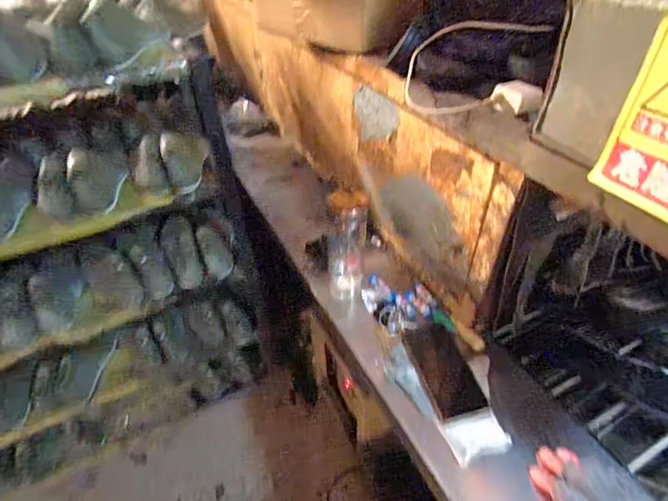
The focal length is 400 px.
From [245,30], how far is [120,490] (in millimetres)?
1359

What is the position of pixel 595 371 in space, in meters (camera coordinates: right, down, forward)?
(0.449, 0.207, 0.665)

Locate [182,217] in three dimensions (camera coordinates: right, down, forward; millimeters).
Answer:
(-326, -71, 878)

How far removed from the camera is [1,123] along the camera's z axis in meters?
0.673

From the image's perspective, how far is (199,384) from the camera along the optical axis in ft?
3.778

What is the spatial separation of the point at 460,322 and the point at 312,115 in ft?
1.994

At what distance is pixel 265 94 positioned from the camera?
125.0cm

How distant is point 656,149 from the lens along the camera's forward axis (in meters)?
0.333

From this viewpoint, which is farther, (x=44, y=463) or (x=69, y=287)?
(x=44, y=463)

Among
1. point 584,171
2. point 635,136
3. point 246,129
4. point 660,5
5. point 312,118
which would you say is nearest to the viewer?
point 660,5

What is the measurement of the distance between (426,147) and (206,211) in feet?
1.767

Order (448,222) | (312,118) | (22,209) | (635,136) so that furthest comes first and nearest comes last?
(312,118) > (22,209) > (448,222) > (635,136)

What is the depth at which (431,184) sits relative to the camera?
0.640m

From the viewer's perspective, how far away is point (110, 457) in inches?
43.16

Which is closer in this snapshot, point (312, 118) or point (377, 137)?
point (377, 137)

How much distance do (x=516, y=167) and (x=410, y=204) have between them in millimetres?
264

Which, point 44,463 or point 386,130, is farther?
point 44,463

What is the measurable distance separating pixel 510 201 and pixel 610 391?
1.366 ft

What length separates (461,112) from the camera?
525mm

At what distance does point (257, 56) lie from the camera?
1.204 meters

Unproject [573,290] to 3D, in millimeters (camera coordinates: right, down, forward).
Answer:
(412, 68, 667)

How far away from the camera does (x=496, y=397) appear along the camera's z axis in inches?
23.26

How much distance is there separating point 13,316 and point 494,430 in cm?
92.8
